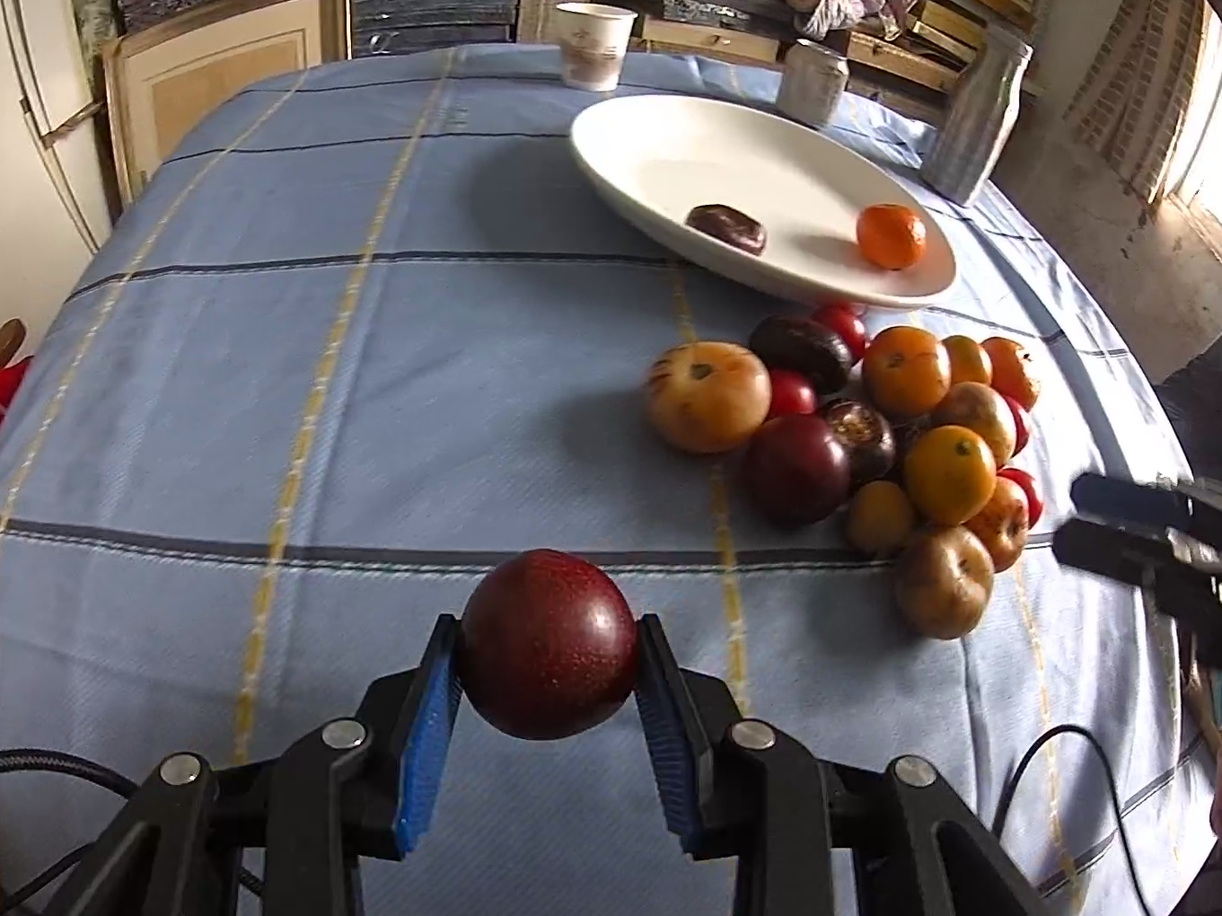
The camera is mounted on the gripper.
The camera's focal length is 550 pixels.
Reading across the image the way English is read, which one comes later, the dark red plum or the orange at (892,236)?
The orange
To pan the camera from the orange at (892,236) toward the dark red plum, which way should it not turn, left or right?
Right
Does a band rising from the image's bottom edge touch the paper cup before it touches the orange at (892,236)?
No
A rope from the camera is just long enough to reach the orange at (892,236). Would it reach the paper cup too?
No
